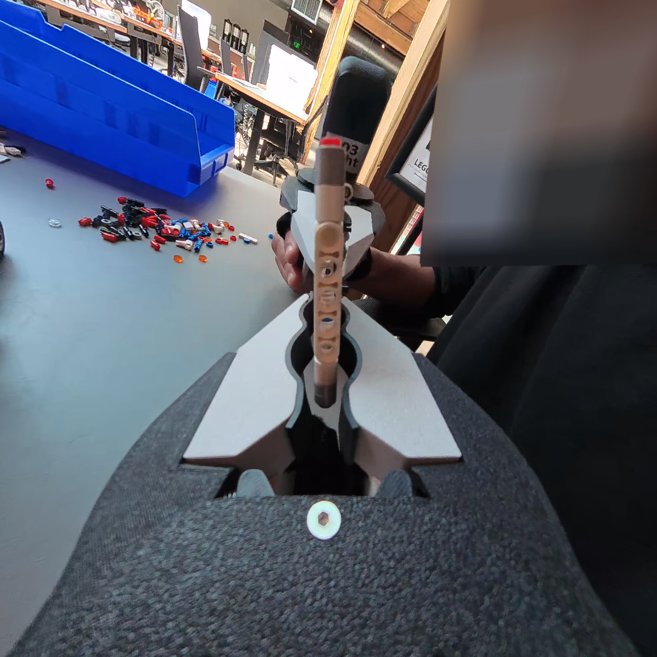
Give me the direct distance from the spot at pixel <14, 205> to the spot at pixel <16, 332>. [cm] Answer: 15.7 centimetres
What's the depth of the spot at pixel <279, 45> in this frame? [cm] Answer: 313.6 centimetres
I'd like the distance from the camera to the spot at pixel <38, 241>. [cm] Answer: 22.1 centimetres
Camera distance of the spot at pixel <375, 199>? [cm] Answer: 76.5 centimetres
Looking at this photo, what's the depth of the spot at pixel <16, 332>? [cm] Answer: 16.4 centimetres
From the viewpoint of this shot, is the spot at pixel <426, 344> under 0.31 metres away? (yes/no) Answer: No
